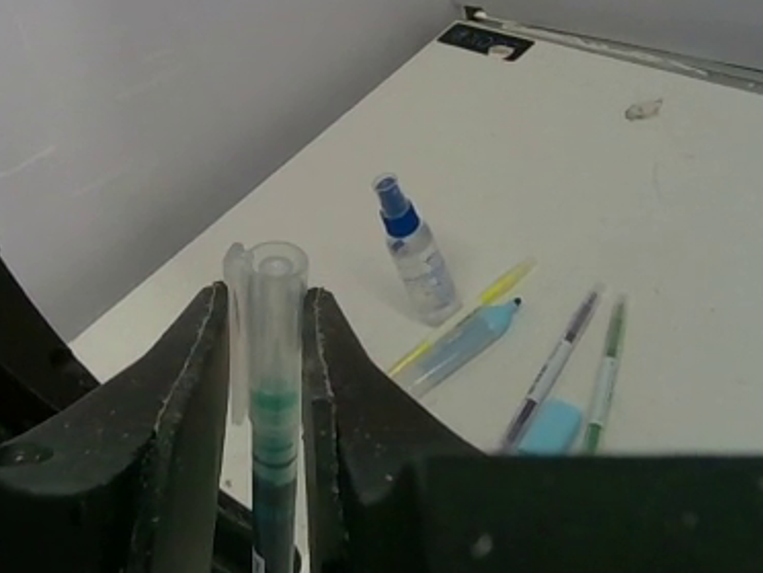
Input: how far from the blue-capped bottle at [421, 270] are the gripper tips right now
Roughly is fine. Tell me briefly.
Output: The straight-line distance between the gripper tips and the blue-capped bottle at [421, 270] is 406 mm.
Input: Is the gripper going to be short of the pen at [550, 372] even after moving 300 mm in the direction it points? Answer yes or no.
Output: no
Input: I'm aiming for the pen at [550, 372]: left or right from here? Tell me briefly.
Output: Relative to the end effector, the pen at [550, 372] falls on the right.
